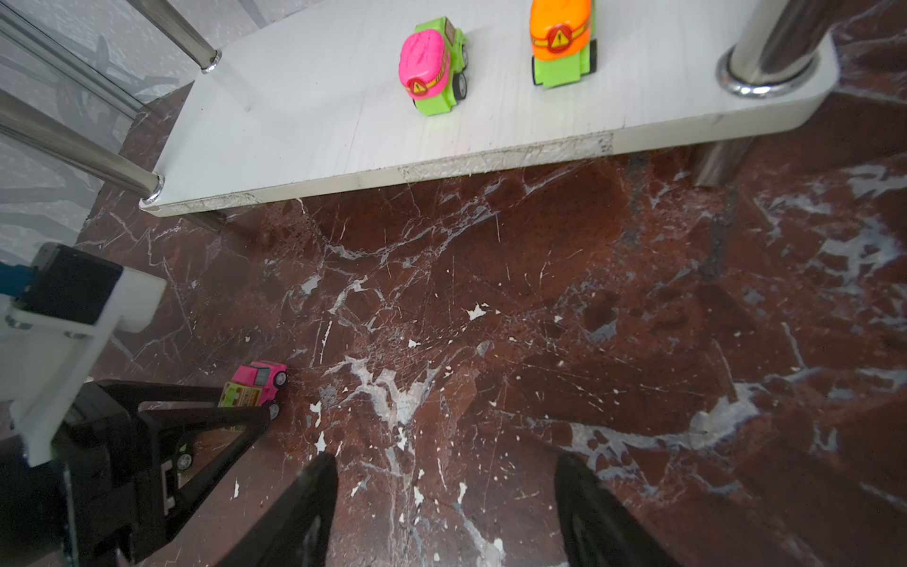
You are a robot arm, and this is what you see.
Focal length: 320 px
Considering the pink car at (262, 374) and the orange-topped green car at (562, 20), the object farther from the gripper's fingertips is the pink car.
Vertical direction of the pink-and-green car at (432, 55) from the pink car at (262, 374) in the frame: up
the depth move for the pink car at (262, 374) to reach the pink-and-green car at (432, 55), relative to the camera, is closer
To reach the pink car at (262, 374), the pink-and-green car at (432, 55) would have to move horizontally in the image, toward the left.
